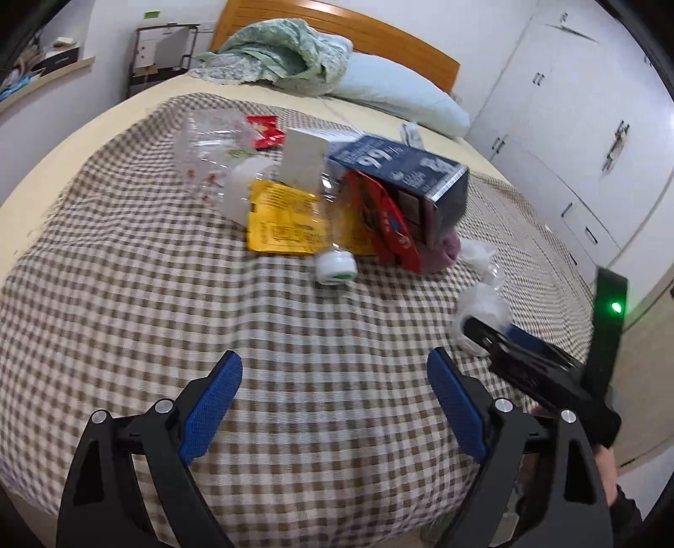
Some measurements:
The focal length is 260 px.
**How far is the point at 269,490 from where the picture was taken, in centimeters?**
11.3 centimeters.

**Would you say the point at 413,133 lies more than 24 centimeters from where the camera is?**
Yes.

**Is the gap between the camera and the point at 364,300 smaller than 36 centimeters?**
Yes.

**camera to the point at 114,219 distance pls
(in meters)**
0.183 meters.

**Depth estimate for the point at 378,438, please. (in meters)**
0.153 meters.

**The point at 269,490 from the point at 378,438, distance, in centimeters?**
8.0 centimeters.

